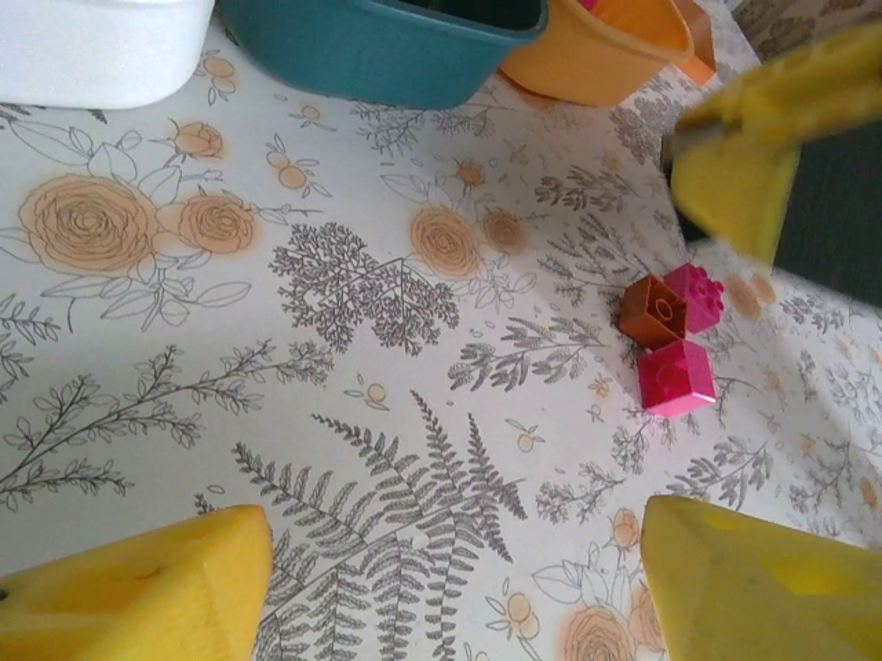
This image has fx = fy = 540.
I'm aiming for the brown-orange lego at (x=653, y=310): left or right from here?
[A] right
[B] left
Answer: A
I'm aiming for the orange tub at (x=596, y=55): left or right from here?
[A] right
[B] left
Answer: A
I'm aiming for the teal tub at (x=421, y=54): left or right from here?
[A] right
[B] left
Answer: B
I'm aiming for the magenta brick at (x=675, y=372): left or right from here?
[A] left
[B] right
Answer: B
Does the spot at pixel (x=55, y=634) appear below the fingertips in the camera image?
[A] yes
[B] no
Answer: A
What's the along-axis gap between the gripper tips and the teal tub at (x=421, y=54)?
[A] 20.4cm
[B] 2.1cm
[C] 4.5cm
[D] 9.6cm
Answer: A
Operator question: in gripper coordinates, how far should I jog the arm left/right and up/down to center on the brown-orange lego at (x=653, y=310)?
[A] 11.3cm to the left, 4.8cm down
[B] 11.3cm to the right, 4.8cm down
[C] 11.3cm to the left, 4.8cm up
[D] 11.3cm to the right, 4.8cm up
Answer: B
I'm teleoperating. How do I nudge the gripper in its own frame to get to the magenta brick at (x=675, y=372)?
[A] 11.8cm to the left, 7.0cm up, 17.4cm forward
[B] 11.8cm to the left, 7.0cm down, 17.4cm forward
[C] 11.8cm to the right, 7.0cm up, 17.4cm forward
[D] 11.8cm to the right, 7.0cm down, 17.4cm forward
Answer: D
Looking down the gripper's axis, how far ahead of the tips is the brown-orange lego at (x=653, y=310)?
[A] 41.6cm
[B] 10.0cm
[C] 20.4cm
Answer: C
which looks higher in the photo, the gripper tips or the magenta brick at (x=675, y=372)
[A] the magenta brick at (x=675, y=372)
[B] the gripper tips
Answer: A
